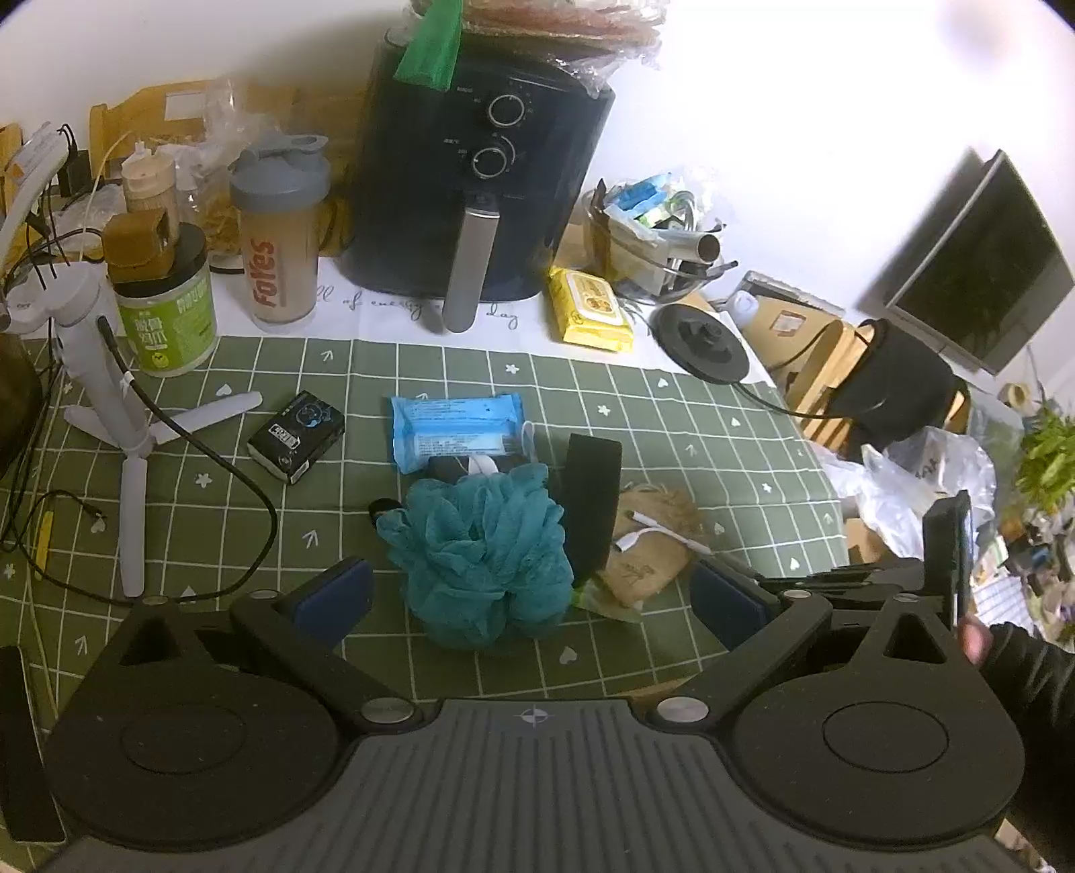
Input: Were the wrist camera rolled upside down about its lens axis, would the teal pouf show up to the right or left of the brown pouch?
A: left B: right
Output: B
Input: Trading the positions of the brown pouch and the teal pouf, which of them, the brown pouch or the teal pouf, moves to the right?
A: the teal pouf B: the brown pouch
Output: A
